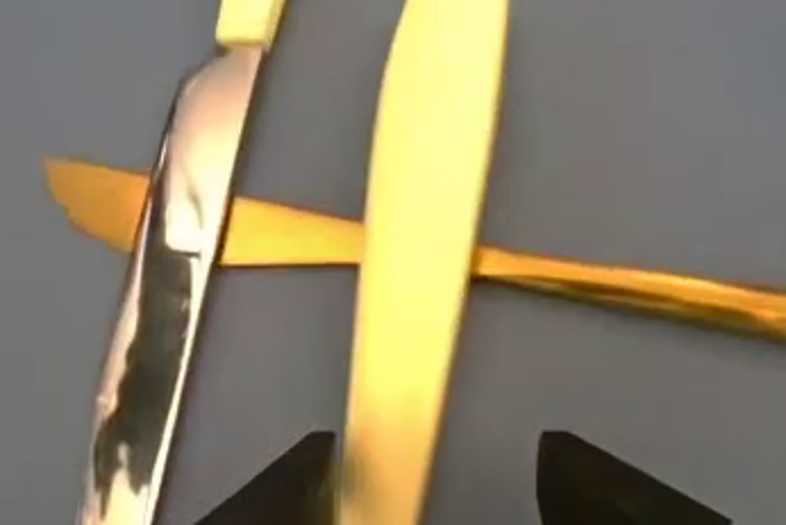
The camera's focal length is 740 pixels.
Moving the crossing knife at (162, 314) away from the photo's centre by pushing: which side is the pusher on, right or left?
Answer:
right
Facing the same way as the lens, would the crossing knife at (162, 314) be off to your left or right?
Answer:
left
